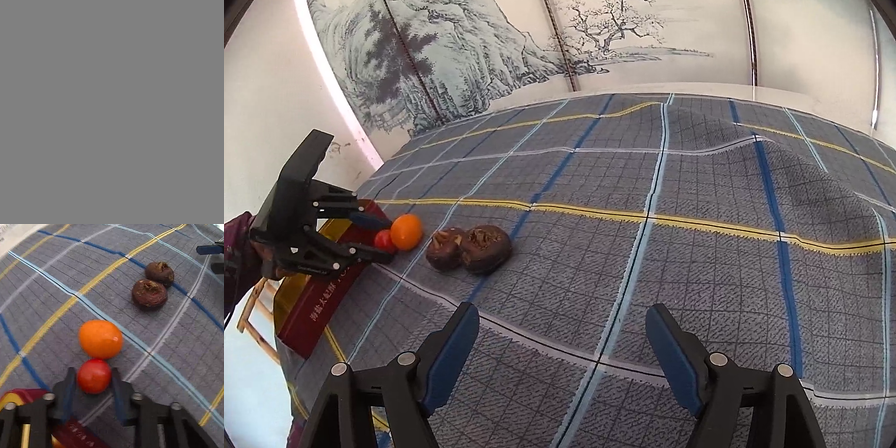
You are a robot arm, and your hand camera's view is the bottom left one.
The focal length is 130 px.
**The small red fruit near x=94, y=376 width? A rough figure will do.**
3 centimetres

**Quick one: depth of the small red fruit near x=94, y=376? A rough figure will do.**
10 centimetres

